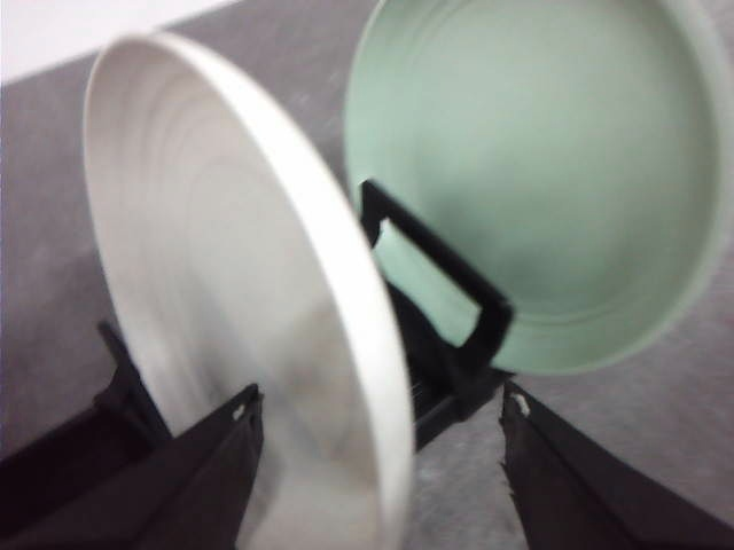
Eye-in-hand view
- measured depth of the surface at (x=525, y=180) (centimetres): 25.3
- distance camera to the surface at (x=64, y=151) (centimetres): 41.4
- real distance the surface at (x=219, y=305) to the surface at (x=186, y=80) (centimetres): 8.6
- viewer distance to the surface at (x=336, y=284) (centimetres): 10.1
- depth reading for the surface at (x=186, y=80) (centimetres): 15.5
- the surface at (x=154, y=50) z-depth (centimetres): 14.8
